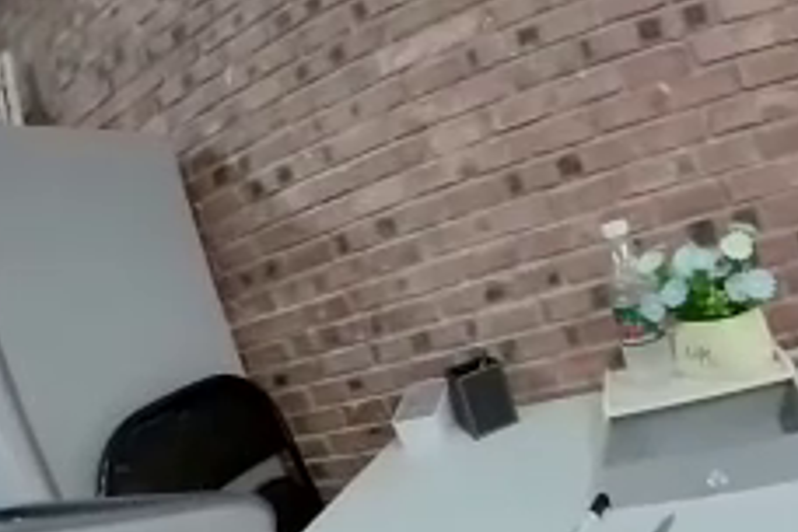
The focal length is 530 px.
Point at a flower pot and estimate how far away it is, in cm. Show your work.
Position in the image: (708, 348)
Opposite edges: (677, 357), (770, 340)
Size in the image = √((770 - 677)² + (357 - 340)²) = 95 px
Real size ≈ 12.0 cm
Distance from the camera = focal length × real size / size in the image = 530 × 12.0 / 95 = 66.9 cm
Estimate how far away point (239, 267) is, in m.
1.138
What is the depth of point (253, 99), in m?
1.036
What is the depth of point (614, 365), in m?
0.942
